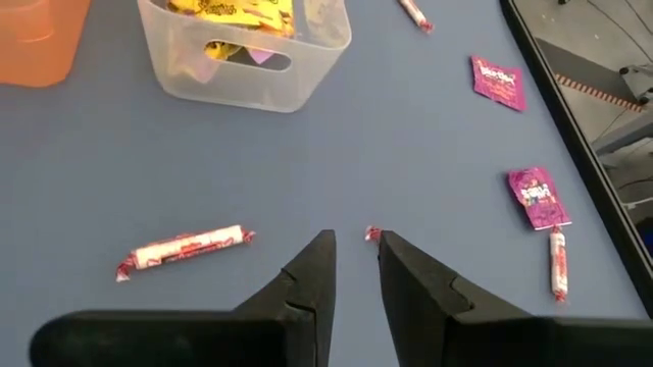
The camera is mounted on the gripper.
Where does the pink-and-white stick at (371, 234) sit, left or right, with respect to the gripper? Answer in JSON.
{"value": "right"}
What is the depth gap between the gripper fingertips and the pink-and-white stick at (371, 234), along the approach direction only? Answer in meters. A rough figure will do. Answer in JSON.
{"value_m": 0.14}
